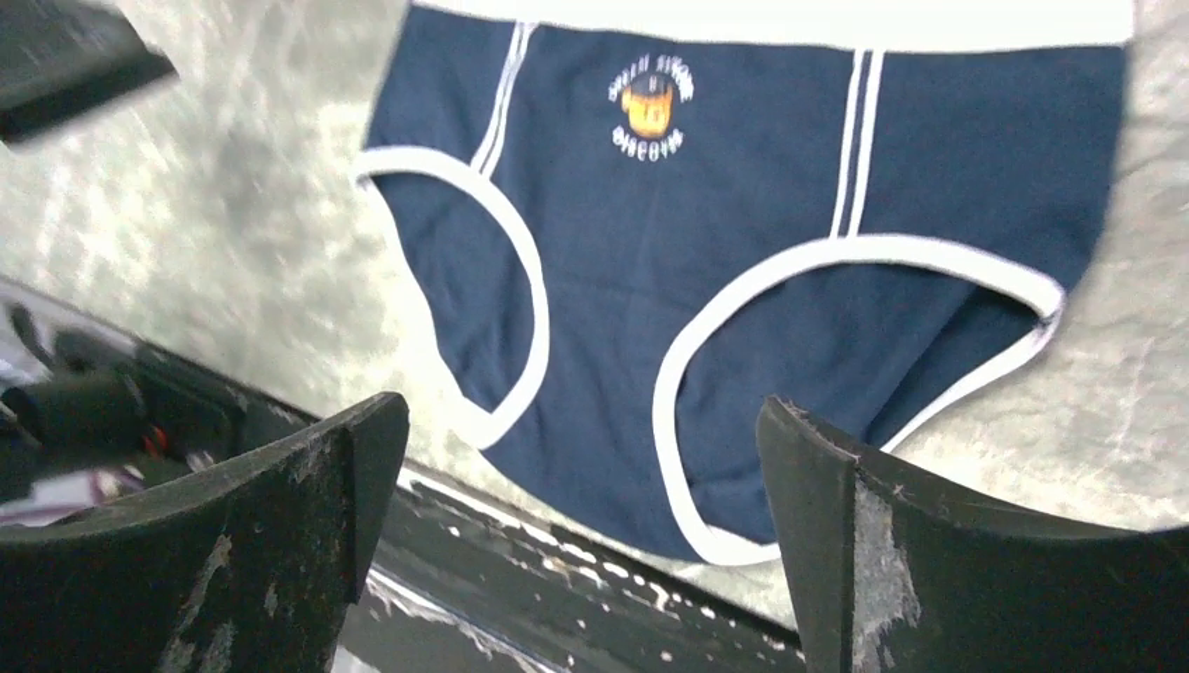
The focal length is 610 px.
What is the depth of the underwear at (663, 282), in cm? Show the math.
Physical span ≈ 26.5 cm
Endpoints: (418, 282), (1076, 282)
Span in pixels = 1076 - 418 = 658 px
Distance from the camera = focal length · physical span / span in pixels = 610 · 26.5 / 658 = 24.6 cm
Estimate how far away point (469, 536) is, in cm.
30.1
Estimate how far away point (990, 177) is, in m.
0.191
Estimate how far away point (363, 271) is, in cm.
31.8
